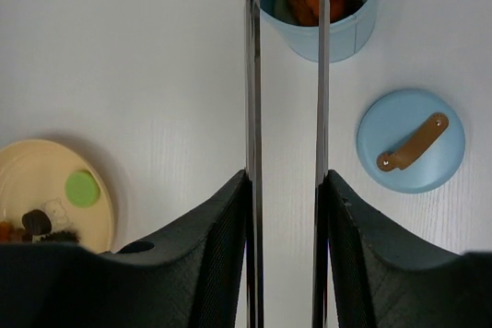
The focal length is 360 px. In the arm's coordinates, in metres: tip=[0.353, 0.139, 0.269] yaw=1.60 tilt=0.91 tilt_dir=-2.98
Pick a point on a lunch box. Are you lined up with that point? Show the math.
Lunch box: pixel (341, 39)
Spot straight below the gripper: (326, 148)
Gap right in the image ≈ 0.018 m
Gap up in the image ≈ 0.093 m
Image right, in the arm's axes = (cos(yaw), sin(yaw)) = (cos(1.60), sin(1.60)) = (-0.029, 1.000)
Image up, in the arm's axes = (-sin(yaw), cos(yaw)) = (-1.000, -0.029)
Move = gap right × image right + gap up × image up = 0.018 × (-0.029, 1.000) + 0.093 × (-1.000, -0.029) = (-0.094, 0.015) m
Target = tip + move = (0.353, 0.139) + (-0.094, 0.015) = (0.259, 0.154) m
Length of the move = √((-0.094)² + 0.015²) = 0.095 m
Lined up (within 0.02 m)? 0.095 ≥ 0.02, so no
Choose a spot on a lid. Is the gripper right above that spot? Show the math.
Lid: pixel (433, 168)
Spot straight below the gripper: (326, 148)
Gap right in the image ≈ 0.110 m
Gap up in the image ≈ -0.017 m
Image right, in the arm's axes = (cos(yaw), sin(yaw)) = (cos(1.60), sin(1.60)) = (-0.029, 1.000)
Image up, in the arm's axes = (-sin(yaw), cos(yaw)) = (-1.000, -0.029)
Move = gap right × image right + gap up × image up = 0.110 × (-0.029, 1.000) + (-0.017) × (-1.000, -0.029) = (0.014, 0.110) m
Target = tip + move = (0.353, 0.139) + (0.014, 0.110) = (0.367, 0.249) m
Length of the move = √(0.014² + 0.110²) = 0.111 m
Lined up (within 0.02 m)? 0.111 ≥ 0.02, so no
